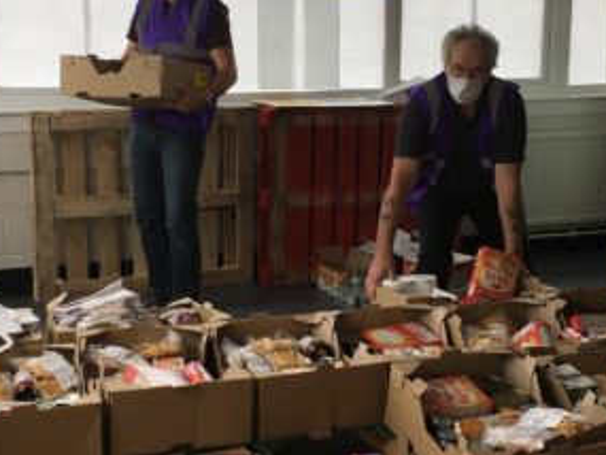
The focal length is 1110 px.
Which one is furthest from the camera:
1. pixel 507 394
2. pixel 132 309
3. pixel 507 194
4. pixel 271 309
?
pixel 271 309

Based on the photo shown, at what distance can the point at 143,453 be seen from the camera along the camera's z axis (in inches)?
90.0

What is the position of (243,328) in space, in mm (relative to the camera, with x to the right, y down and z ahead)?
(-149, 254, 2773)

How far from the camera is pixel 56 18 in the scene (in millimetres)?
5936

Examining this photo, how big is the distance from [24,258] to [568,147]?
11.2ft

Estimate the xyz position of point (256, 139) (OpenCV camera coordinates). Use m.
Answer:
(-0.26, -0.48, 6.10)

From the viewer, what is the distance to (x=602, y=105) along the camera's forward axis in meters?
7.05

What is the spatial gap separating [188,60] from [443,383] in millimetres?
2549

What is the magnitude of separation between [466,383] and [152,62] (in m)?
2.37

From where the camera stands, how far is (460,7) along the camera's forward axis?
6.86 m

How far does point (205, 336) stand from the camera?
8.73 feet

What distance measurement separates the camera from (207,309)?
9.55ft

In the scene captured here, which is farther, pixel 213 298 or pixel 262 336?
pixel 213 298

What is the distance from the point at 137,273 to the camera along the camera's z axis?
5925mm

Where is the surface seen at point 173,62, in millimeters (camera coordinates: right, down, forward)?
(-517, -655, 4450)

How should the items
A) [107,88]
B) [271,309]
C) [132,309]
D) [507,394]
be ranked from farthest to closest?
[271,309] > [107,88] > [132,309] > [507,394]

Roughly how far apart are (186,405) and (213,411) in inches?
2.6

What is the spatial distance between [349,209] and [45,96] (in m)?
1.75

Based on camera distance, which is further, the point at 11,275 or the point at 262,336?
the point at 11,275

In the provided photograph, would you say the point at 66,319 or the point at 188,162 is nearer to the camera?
the point at 66,319

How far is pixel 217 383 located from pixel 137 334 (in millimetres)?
450

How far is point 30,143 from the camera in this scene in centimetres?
559

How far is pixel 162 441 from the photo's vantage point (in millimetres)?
2298
